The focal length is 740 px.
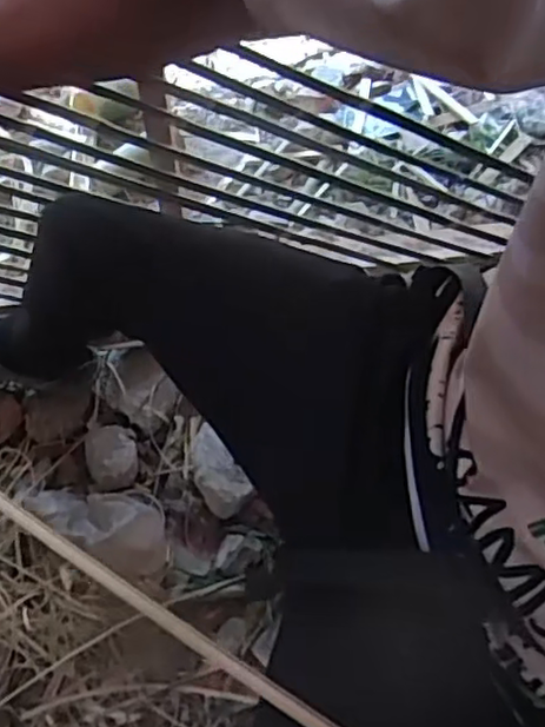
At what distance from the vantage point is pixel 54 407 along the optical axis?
3.421 feet

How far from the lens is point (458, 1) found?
0.28m

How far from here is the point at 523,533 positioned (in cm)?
45.8

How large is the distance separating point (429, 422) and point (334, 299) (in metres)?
0.15

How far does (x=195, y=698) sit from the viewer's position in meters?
0.91

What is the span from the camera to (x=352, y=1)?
30.7 centimetres

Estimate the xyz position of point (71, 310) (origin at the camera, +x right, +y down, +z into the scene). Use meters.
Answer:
(-0.194, -0.053, 0.686)

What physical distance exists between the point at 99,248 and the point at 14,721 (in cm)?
56.3

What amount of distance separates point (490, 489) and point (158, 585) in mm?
571

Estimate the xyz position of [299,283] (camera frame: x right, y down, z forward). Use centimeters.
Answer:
(1.9, -7.3, 63.9)

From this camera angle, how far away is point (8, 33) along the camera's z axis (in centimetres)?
36.8

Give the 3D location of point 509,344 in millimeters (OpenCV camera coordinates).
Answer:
(109, -13, 378)

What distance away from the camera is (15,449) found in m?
1.01

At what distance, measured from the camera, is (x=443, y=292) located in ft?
1.95

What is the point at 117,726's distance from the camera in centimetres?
89.5
